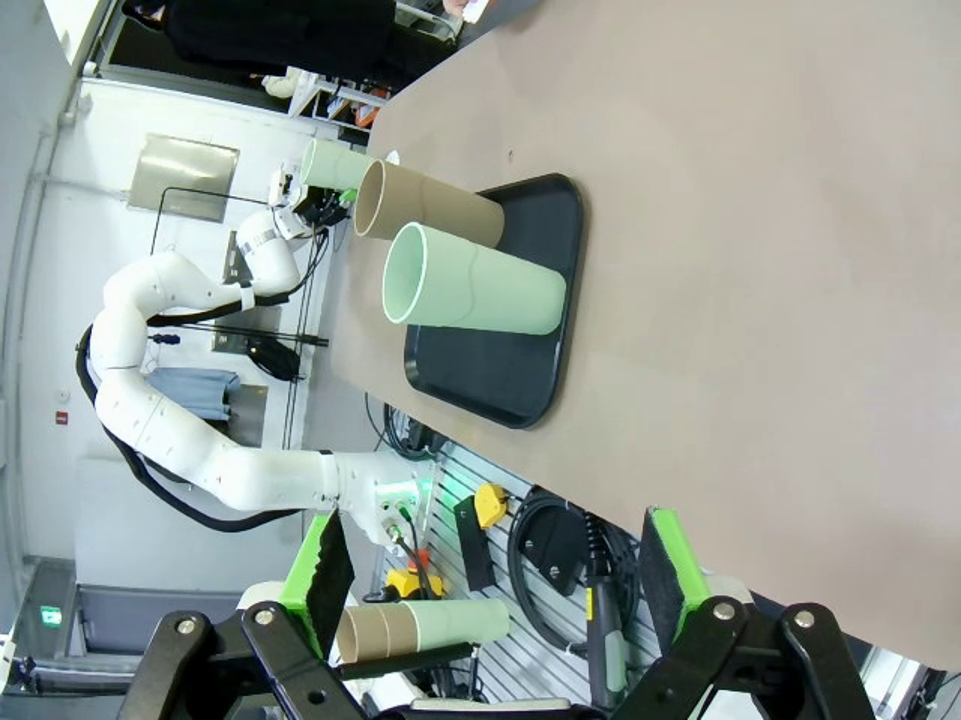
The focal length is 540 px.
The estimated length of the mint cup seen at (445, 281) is 169mm.
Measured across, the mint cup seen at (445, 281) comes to 71mm.
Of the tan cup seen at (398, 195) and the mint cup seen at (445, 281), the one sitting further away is the tan cup.
